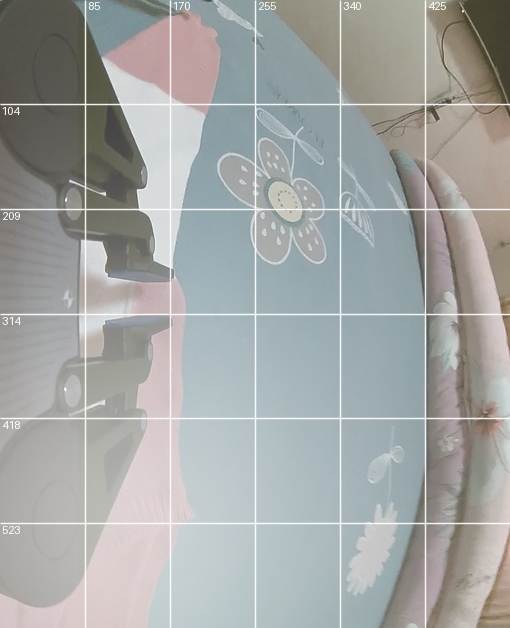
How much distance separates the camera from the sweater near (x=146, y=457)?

Around 161 mm

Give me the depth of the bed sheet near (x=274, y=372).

Around 261 mm

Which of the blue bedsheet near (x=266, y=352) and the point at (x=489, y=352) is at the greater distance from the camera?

The point at (x=489, y=352)

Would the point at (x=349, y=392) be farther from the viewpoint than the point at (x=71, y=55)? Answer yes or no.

Yes

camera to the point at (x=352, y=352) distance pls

Around 364 mm

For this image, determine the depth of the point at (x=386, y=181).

Around 714 mm

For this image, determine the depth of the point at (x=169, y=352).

Around 187 mm

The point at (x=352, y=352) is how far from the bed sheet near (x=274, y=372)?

Around 143 mm

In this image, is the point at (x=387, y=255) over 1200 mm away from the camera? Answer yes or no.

No

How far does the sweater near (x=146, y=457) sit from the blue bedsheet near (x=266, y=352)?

Around 132 mm

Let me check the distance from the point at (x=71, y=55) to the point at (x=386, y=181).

Around 824 mm

